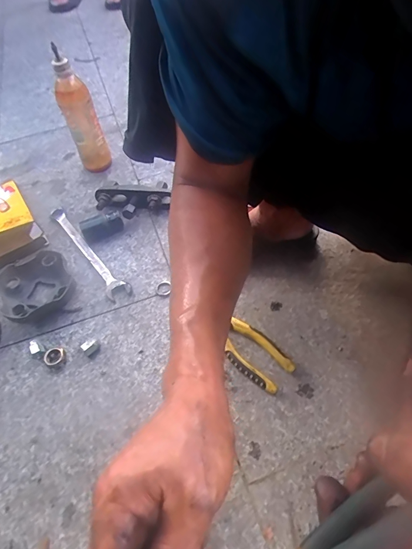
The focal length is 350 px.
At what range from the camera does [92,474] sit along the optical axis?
16.87 inches

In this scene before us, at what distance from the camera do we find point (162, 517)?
17.7 centimetres

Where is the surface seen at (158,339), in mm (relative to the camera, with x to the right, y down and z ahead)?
(-71, 98, 530)

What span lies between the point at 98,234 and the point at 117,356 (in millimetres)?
237

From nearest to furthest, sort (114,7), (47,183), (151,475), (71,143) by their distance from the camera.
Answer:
(151,475) → (47,183) → (71,143) → (114,7)

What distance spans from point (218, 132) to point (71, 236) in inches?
18.77

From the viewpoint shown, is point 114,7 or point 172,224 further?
point 114,7

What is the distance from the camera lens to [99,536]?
16.8 cm

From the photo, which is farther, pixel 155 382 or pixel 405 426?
pixel 155 382

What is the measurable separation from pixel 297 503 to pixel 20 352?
1.432ft

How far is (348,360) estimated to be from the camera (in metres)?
0.489

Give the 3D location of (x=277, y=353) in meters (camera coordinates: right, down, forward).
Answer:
(0.102, 0.111, 0.495)

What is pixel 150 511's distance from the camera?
0.578 feet

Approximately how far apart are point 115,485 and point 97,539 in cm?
2.3

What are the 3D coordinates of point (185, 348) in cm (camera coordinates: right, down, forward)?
(-1.5, 5.2, 24.5)

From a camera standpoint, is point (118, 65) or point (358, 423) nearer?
point (358, 423)

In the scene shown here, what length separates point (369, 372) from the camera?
18.61 inches

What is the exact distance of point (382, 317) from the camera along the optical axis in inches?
20.39

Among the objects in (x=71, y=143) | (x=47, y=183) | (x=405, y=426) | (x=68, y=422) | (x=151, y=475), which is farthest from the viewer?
(x=71, y=143)

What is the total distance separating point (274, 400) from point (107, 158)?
60.0cm

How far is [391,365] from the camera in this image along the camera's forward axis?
1.544 ft

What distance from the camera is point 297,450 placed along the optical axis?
0.430 metres

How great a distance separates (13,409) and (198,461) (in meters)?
0.407
